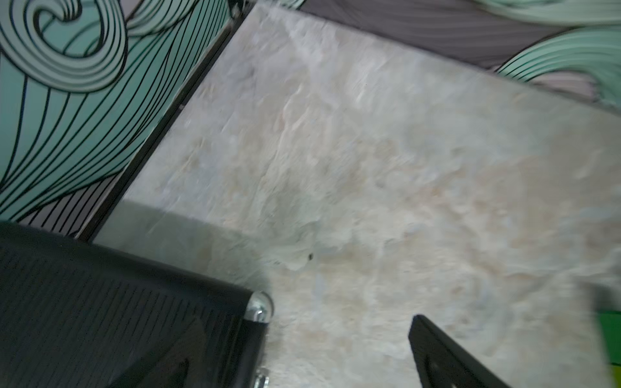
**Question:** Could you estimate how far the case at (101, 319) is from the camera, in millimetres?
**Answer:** 134 millimetres

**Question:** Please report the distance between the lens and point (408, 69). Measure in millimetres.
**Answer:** 324 millimetres

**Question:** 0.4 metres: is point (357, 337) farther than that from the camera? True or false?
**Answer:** false

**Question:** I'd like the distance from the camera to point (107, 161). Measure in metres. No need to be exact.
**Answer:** 0.26 metres

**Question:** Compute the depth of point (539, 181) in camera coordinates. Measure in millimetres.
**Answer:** 267 millimetres

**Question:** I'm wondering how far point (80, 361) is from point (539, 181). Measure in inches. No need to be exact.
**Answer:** 18 inches

